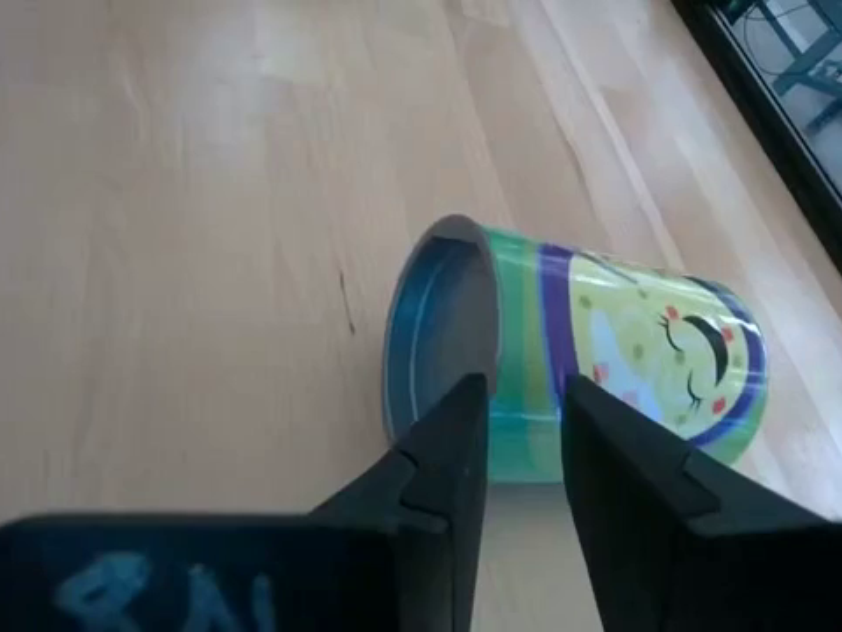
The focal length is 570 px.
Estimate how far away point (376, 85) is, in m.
0.233
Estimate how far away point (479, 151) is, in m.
0.241
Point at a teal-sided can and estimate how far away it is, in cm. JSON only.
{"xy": [521, 309], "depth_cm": 12.1}
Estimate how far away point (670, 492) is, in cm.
6.5
